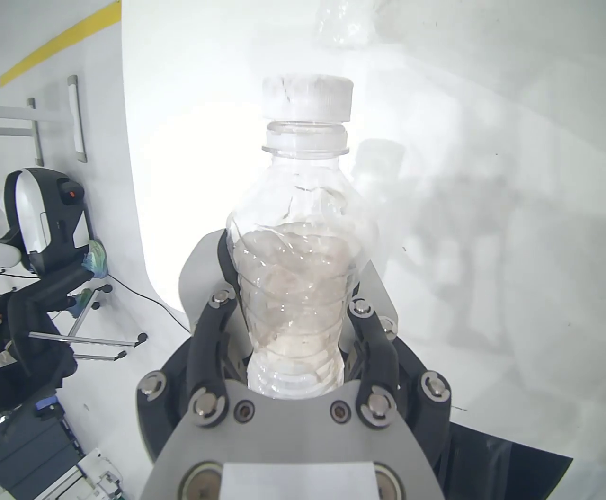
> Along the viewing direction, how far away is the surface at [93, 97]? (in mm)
It's 1117 mm away.
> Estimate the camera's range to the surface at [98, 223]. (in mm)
The surface at [98, 223] sits about 1374 mm away.
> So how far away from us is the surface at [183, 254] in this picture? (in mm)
Maybe 255 mm.
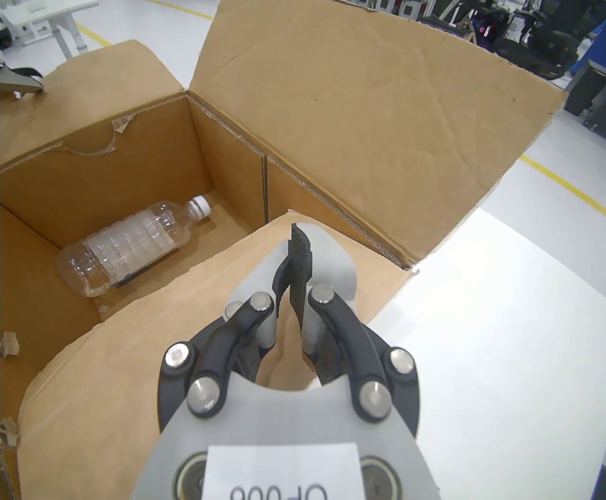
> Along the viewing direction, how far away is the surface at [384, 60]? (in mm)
It's 143 mm away.
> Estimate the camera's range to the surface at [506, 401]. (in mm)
The surface at [506, 401] sits about 243 mm away.
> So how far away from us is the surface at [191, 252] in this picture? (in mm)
Maybe 319 mm.
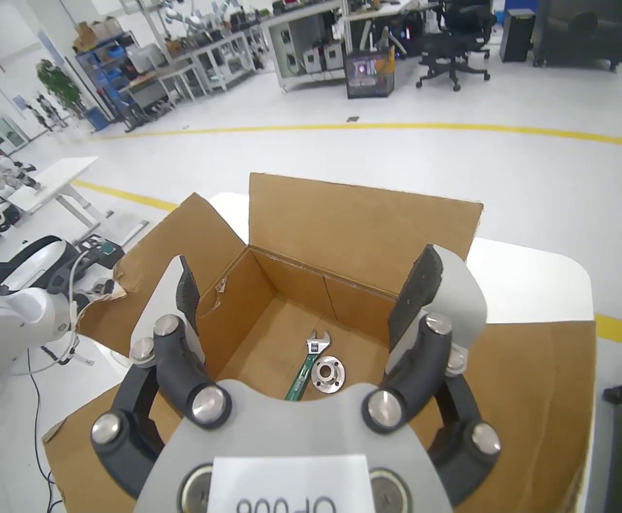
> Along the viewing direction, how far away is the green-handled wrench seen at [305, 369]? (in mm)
It's 391 mm away.
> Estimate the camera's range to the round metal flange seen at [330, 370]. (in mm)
The round metal flange seen at [330, 370] sits about 383 mm away.
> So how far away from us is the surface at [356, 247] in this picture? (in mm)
Maybe 286 mm.
